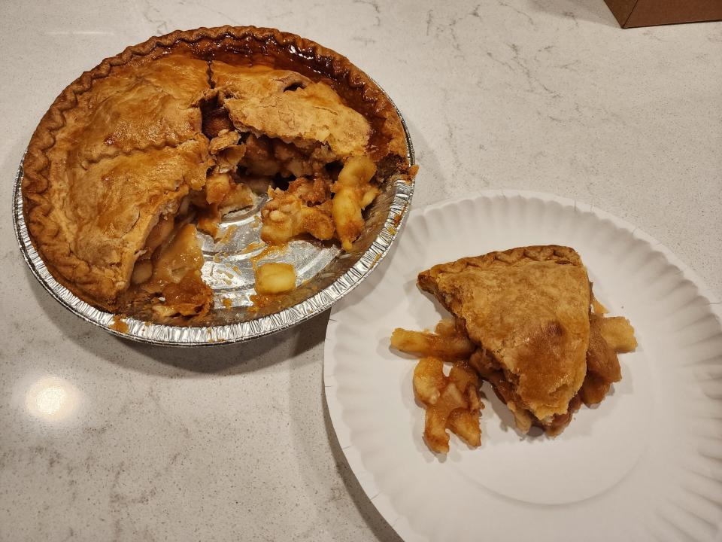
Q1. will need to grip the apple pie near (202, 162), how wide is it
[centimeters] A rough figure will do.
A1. approximately 23 centimeters

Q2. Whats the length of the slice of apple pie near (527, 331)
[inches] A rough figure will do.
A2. approximately 5 inches

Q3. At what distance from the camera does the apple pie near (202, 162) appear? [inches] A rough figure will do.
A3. approximately 16 inches

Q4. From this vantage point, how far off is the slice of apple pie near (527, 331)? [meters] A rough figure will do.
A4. approximately 0.35 meters

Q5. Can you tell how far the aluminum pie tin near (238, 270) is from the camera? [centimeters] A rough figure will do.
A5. approximately 41 centimeters

